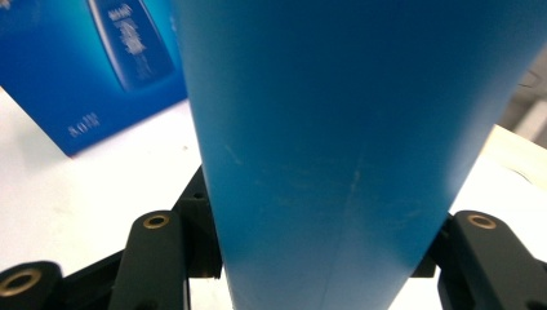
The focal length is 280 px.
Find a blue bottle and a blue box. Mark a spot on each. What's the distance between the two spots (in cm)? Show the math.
Blue bottle: pixel (137, 53), depth ≈ 31.4 cm
Blue box: pixel (92, 66), depth ≈ 29.4 cm
Gap across the image ≈ 4.3 cm
Depth gap = 31.4 - 29.4 = 2.0 cm
Straight-line distance = √(gap across the image² + depth gap²) = √(4.3² + 2.0²) = 4.7 cm
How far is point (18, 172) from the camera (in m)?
0.327
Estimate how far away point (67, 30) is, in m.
0.263
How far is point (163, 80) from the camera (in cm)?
35.4
